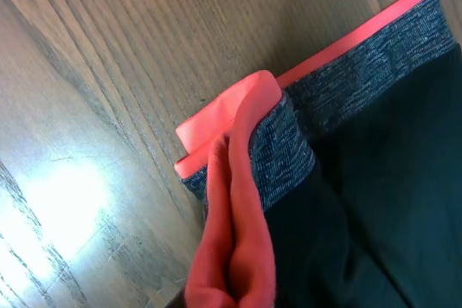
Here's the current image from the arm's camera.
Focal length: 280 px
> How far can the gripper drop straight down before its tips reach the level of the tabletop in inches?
3.2 inches.
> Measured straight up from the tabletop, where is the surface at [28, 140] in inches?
0.0 inches.
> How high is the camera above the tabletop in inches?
6.8 inches.
